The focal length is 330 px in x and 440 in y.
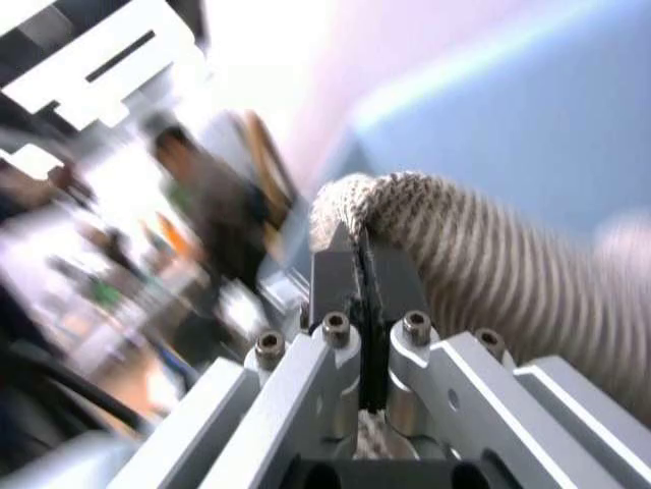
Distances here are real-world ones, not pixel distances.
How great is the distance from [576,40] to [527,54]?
0.092 meters

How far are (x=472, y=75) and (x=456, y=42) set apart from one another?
7.60 inches

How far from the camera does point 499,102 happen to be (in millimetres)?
678

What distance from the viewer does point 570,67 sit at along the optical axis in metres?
0.530

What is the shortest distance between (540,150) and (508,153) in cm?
8.0

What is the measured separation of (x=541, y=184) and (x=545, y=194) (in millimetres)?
16

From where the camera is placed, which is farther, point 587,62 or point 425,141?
point 425,141

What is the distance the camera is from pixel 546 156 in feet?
2.038

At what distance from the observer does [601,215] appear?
1.843 ft

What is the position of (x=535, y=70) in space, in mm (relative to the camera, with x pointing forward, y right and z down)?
(587, 381, -237)

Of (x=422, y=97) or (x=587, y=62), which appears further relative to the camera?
(x=422, y=97)

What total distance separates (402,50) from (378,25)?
116mm

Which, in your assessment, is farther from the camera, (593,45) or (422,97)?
(422,97)

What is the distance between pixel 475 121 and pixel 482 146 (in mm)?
45

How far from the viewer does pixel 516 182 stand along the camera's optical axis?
71.1 cm

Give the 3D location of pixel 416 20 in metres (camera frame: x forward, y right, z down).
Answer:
(0.968, 0.274, -0.500)

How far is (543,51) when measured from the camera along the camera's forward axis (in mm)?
566

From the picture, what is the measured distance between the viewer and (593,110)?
519 millimetres

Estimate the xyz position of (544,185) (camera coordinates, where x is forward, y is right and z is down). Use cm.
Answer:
(64.6, 43.6, -9.1)

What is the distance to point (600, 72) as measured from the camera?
1.617 feet

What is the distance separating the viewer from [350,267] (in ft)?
0.379
